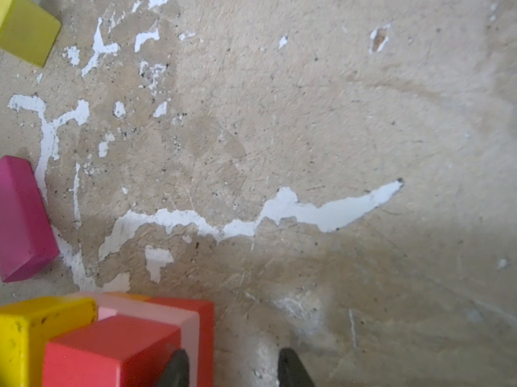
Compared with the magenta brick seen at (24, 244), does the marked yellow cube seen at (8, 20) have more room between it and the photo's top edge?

no

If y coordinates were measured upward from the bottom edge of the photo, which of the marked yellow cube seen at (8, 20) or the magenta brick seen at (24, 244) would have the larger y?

the marked yellow cube

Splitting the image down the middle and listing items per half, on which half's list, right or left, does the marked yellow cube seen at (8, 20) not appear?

right

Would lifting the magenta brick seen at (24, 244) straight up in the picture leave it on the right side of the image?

no

